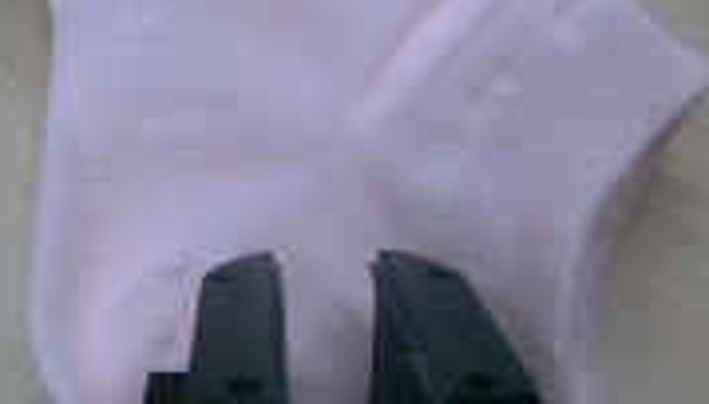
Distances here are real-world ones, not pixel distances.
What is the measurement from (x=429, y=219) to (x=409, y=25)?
4.1 cm

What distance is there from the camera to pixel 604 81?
0.10 meters

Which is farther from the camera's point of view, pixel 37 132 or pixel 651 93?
pixel 37 132

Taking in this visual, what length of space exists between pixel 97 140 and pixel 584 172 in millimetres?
66

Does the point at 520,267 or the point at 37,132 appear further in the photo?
the point at 37,132

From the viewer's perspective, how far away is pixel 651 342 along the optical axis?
121 millimetres

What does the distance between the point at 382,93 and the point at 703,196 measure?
5.2 centimetres

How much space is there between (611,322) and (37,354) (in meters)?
0.08

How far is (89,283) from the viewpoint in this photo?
10.5 cm

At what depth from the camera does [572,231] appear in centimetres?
9.6

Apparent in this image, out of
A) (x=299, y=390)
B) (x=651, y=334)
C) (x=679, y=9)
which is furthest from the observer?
(x=679, y=9)

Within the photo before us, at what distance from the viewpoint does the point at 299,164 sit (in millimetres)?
116

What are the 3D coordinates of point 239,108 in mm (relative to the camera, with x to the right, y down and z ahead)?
(-17, -13, 124)

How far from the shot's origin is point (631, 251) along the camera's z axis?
13.0 cm

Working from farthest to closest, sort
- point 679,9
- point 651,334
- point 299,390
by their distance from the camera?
1. point 679,9
2. point 651,334
3. point 299,390

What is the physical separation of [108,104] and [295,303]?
0.153ft

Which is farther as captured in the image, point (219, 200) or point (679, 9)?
point (679, 9)

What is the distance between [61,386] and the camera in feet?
0.33

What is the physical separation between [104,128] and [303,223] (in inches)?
1.37

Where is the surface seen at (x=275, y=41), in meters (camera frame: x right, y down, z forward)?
(-0.013, -0.024, 0.134)

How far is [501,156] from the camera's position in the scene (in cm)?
10.2

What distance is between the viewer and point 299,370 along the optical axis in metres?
0.10

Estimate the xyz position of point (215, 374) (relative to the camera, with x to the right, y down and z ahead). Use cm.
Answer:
(-1.2, 1.5, 7.3)
